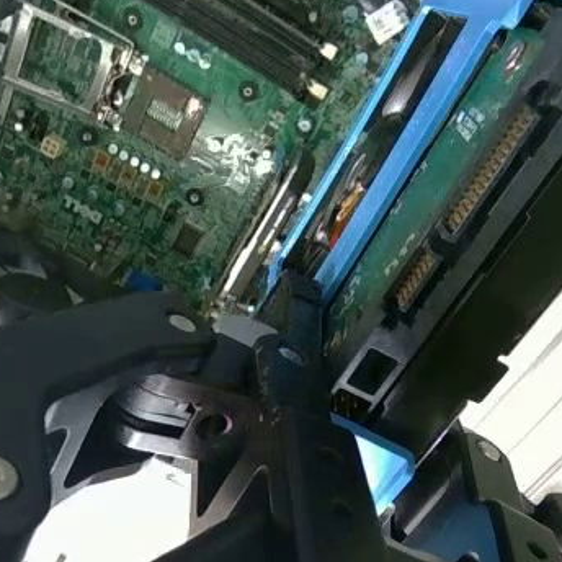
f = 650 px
### Can you estimate how wide the small square chip at (164, 113) actually is, in inches? Number only.
1.6

### I want to know how far the small square chip at (164, 113) is from the camera. Give it in inches. Number only.
15.4

